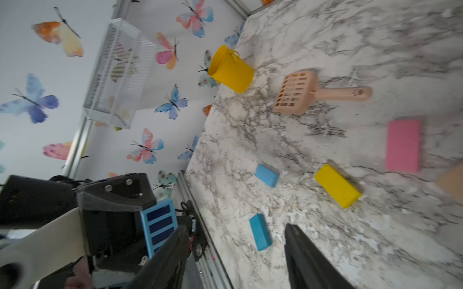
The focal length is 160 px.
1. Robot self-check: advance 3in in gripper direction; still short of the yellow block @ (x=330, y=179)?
yes
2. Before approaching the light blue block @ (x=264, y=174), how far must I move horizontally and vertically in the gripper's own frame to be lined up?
It's 7.0cm right and 13.4cm down in the gripper's frame.
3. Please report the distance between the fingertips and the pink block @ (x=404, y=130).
25.6cm, roughly.
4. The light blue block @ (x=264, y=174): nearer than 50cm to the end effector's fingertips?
yes
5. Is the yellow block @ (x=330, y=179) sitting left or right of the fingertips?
Right for the yellow block @ (x=330, y=179).
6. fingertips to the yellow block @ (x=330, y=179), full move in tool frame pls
The TCP reaches the yellow block @ (x=330, y=179) after a tool-frame translation of 15.4cm right, 7.4cm down and 14.6cm forward.
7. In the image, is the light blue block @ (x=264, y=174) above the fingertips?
Yes.
